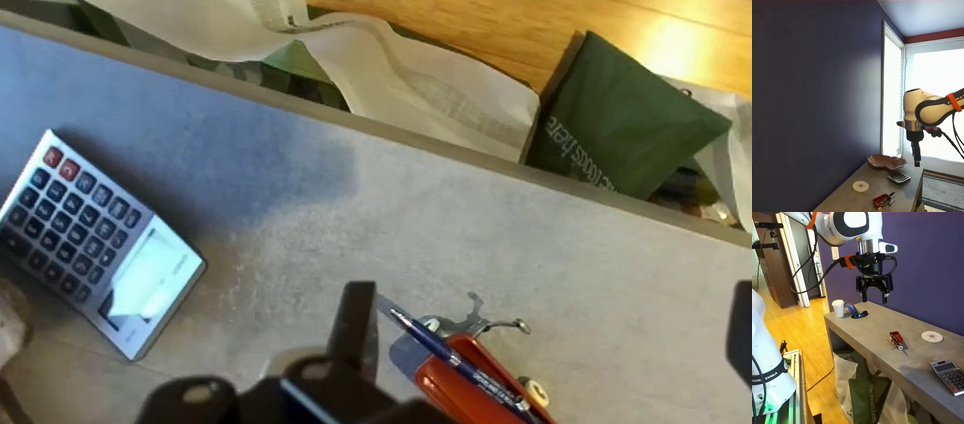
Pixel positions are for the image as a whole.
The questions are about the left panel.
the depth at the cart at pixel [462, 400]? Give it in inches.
17.1 inches.
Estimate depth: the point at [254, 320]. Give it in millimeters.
493 millimeters.
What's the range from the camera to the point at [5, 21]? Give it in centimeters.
48.6 centimeters.
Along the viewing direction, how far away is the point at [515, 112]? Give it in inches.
40.2 inches.
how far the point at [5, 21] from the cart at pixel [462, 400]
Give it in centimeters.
41.1 centimeters.
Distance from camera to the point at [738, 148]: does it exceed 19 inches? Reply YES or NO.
YES.
